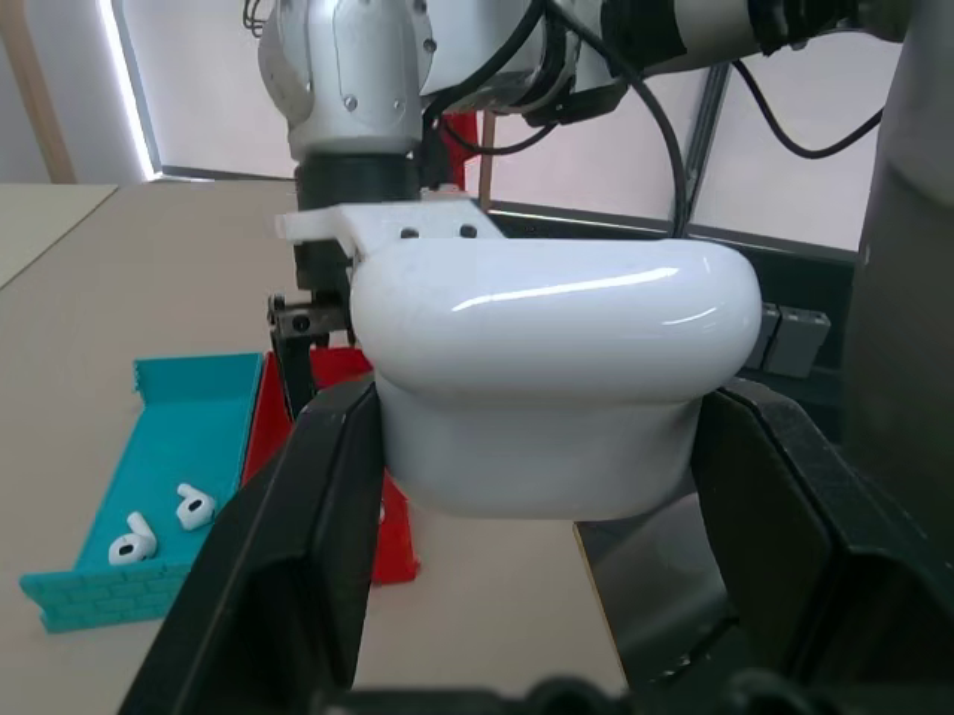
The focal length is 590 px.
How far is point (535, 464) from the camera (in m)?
0.09
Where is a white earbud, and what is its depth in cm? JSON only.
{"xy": [134, 547], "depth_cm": 24.7}
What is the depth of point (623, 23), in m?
0.27
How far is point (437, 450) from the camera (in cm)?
8.9
